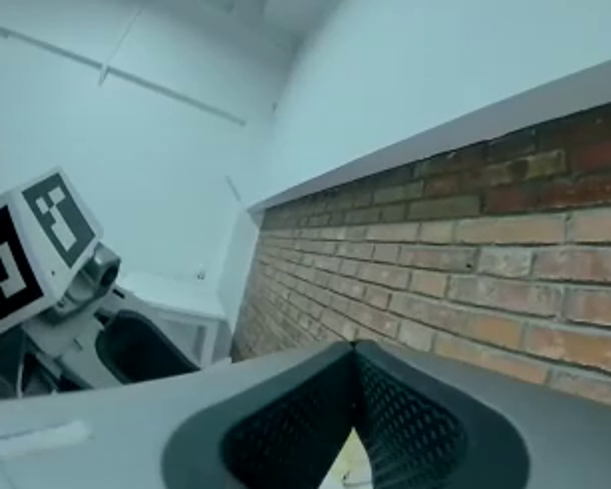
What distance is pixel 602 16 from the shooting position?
0.202 meters

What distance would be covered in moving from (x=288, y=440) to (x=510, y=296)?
493mm

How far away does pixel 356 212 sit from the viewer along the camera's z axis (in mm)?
999

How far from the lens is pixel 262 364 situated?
9.7 cm

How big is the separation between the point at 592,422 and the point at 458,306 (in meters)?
0.541

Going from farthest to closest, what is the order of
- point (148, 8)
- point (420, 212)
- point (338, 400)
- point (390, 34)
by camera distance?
point (148, 8) → point (390, 34) → point (420, 212) → point (338, 400)

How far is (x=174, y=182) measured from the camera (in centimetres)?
226.2

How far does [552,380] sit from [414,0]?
0.993m

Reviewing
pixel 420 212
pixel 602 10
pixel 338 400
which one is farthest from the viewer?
pixel 420 212

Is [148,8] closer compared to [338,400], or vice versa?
[338,400]

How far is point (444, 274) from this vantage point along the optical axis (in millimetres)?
585

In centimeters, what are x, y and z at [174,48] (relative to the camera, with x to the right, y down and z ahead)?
(-116.7, -159.5, 218.1)

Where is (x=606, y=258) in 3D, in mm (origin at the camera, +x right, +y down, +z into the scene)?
(406, 35, 294)

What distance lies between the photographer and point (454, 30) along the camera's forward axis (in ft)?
1.613

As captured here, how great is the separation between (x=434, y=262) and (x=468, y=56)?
43.3 centimetres

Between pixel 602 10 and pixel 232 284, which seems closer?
pixel 602 10

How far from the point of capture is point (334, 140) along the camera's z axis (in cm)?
96.6

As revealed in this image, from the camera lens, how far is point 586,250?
0.324 m

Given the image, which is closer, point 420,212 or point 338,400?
point 338,400

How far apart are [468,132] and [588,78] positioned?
0.807 feet

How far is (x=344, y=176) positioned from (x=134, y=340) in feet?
2.704

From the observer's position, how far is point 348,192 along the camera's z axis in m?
1.091

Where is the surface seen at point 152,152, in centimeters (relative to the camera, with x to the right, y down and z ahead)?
(-120.2, -67.5, 220.0)
